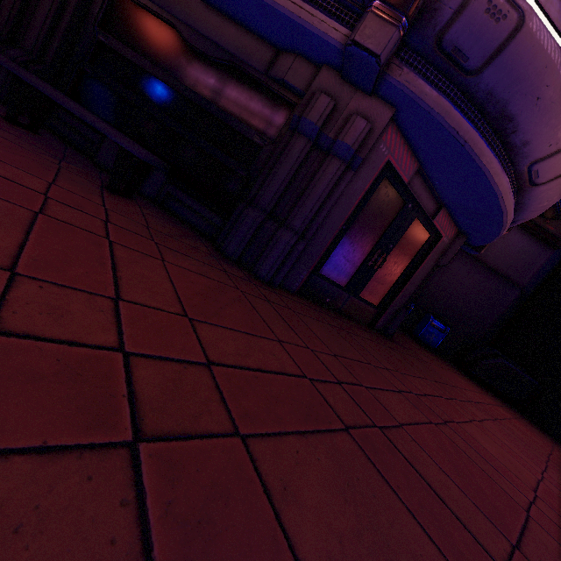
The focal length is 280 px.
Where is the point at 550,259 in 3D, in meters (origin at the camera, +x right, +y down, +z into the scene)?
(11.06, -0.85, 11.51)

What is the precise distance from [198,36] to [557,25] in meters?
4.56

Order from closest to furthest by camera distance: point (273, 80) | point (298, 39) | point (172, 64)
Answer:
point (298, 39) → point (273, 80) → point (172, 64)

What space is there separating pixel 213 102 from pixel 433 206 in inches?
176

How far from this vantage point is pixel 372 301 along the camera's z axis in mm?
6270

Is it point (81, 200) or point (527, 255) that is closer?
point (81, 200)

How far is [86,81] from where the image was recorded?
4758 mm

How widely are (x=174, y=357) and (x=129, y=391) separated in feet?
1.13

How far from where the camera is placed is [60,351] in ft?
3.44

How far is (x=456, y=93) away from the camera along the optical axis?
3.48 meters

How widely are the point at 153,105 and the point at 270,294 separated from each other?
379 centimetres

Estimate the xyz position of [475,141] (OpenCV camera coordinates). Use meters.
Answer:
(2.49, -1.77, 3.58)

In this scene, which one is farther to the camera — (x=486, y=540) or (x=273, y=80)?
(x=273, y=80)

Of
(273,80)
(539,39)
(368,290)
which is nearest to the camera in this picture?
(539,39)

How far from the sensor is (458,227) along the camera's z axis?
6.25 metres

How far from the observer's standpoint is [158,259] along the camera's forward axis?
2.44 metres

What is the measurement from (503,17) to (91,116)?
4649mm

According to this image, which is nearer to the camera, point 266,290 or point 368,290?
point 266,290

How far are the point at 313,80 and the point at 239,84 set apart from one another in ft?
4.04

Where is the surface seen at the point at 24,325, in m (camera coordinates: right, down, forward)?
(-0.96, 0.17, 1.05)

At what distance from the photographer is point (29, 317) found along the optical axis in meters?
1.10

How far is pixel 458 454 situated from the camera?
102 inches

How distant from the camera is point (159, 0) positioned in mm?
4316
